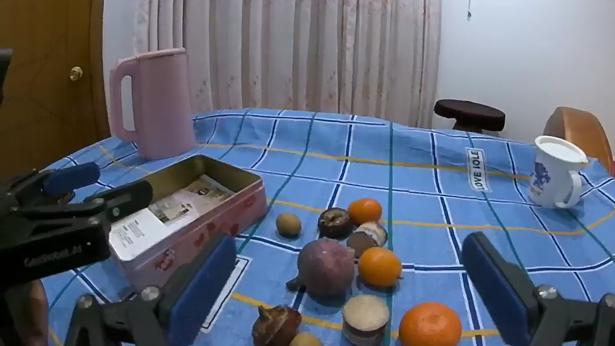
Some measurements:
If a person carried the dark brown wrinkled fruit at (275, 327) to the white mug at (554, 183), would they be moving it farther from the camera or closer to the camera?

farther

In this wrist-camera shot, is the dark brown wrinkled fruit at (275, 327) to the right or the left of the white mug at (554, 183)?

left

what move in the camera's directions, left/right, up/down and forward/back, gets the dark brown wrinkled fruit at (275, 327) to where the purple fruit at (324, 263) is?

right 30 millimeters / up 30 millimeters / forward 49 millimeters

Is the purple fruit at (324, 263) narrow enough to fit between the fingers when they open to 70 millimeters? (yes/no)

yes

